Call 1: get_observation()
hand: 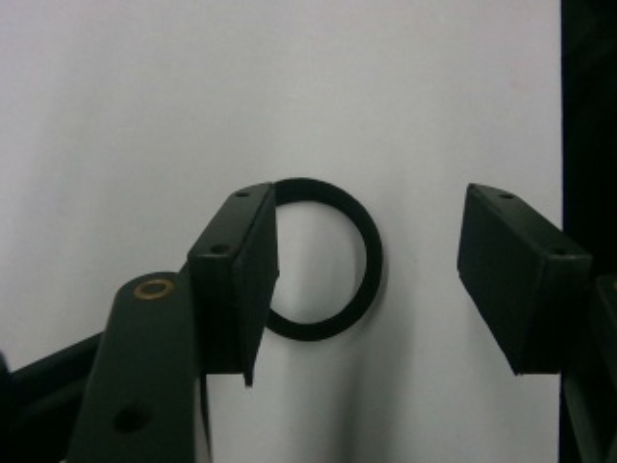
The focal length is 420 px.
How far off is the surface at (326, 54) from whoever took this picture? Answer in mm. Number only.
149
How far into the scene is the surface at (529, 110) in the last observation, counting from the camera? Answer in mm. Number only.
146
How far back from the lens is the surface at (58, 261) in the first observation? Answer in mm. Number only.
129
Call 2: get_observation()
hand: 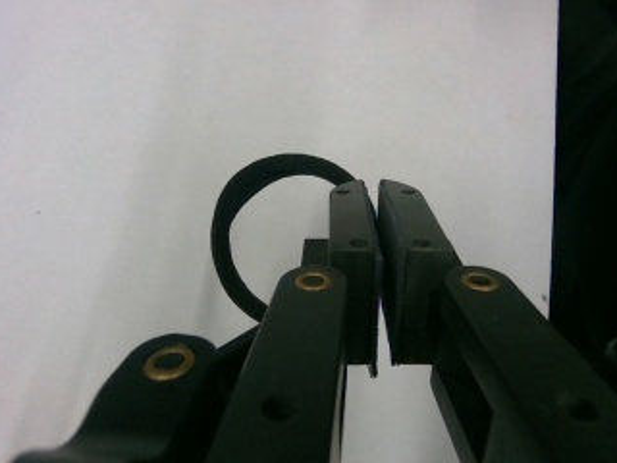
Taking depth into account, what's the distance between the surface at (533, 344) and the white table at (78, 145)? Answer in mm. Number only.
187
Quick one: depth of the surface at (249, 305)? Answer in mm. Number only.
156
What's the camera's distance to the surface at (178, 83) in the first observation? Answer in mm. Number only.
145
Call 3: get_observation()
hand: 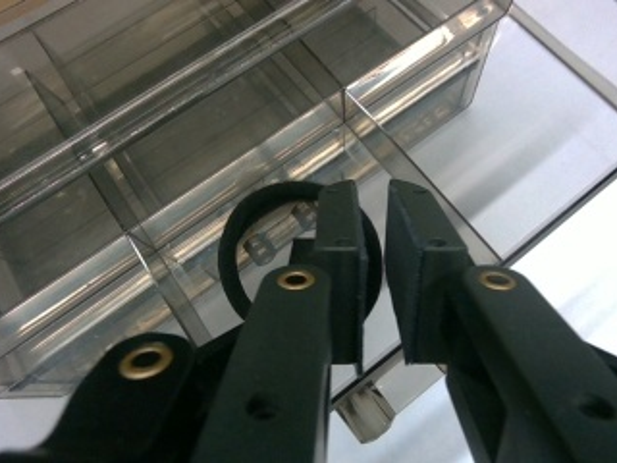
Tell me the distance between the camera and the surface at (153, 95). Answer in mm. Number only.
108
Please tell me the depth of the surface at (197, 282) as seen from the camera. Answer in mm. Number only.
181
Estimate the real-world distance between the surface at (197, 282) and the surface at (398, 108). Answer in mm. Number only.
111
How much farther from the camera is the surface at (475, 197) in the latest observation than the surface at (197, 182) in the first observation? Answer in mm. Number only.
60
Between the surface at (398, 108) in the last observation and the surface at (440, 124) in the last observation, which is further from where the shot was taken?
surface at (440, 124) in the last observation
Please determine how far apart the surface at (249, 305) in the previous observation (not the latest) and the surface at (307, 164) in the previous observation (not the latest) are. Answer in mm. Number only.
60
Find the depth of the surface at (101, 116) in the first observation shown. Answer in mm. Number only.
141
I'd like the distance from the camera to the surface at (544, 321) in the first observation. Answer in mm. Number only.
73
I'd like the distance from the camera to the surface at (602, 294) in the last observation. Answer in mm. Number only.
171
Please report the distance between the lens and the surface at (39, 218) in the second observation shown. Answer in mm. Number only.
176
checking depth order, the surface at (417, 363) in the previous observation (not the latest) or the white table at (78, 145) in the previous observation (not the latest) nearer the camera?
surface at (417, 363) in the previous observation (not the latest)
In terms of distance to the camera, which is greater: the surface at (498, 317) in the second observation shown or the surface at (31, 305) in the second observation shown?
surface at (31, 305) in the second observation shown
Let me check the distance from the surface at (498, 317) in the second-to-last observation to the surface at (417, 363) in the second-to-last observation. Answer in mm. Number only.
28
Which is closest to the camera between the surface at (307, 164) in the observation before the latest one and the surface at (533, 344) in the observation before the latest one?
surface at (533, 344) in the observation before the latest one
